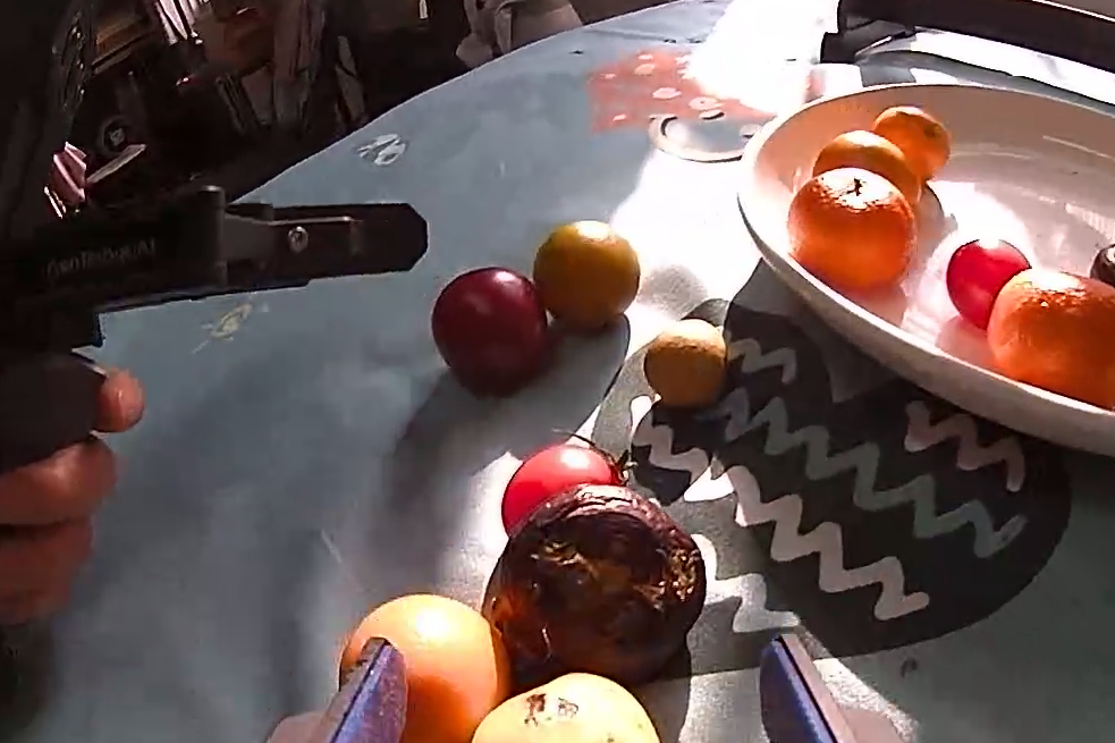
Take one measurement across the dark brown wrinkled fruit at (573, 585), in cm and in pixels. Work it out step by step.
True span ≈ 4.9 cm
Endpoints: (486, 589), (704, 580)
Apparent span = √((704 - 486)² + (589 - 580)²) = 218 px
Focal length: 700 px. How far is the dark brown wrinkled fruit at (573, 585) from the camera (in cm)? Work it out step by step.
Distance from the camera = focal length × true span / apparent span = 700 × 4.9 / 218 = 15.7 cm
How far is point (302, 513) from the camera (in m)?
0.216
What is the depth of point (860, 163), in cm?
22.7
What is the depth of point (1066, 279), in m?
0.145
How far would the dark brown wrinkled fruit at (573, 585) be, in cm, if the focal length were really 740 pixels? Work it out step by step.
Distance from the camera = focal length × true span / apparent span = 740 × 4.9 / 218 = 16.6 cm
